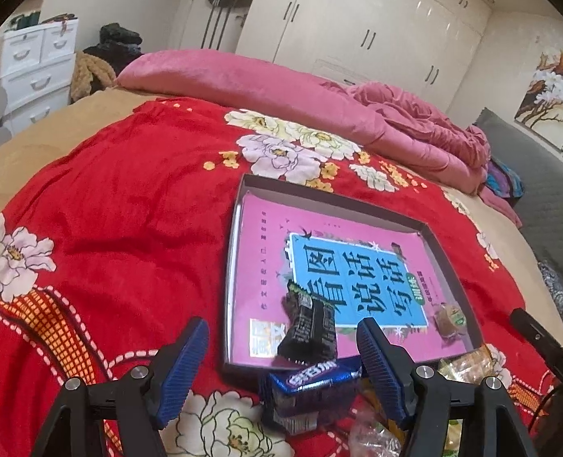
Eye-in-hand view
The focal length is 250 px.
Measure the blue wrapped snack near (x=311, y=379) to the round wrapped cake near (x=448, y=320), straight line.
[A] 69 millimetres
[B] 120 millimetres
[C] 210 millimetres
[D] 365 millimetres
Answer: C
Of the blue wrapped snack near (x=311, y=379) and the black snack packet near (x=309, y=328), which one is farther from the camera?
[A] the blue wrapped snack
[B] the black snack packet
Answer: B
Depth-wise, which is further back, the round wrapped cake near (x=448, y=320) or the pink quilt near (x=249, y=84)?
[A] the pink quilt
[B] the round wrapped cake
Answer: A
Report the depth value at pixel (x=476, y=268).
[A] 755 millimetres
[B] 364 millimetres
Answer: B
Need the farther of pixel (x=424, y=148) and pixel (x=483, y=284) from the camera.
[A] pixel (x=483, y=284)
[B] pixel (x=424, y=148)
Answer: B
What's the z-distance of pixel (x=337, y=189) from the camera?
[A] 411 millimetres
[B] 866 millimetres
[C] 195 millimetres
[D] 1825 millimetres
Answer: A
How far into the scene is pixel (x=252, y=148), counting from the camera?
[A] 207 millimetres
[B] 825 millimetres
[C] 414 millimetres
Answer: C
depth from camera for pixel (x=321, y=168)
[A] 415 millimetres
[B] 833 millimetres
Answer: A
